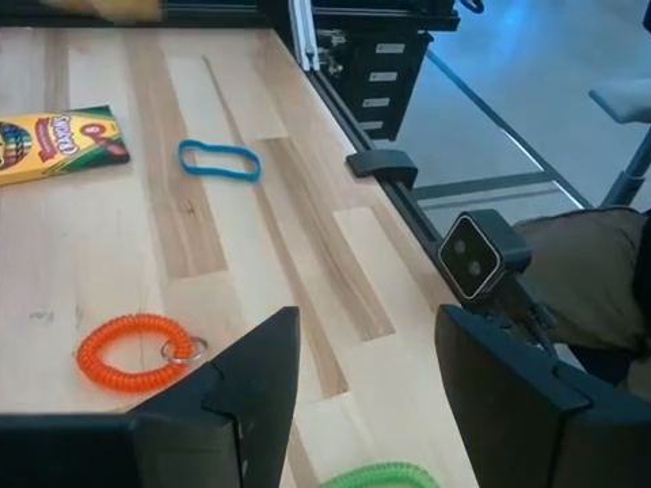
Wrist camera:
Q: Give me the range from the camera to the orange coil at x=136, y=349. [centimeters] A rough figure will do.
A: approximately 24 centimeters
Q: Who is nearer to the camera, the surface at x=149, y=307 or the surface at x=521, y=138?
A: the surface at x=149, y=307
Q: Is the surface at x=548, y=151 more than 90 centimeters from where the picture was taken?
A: yep
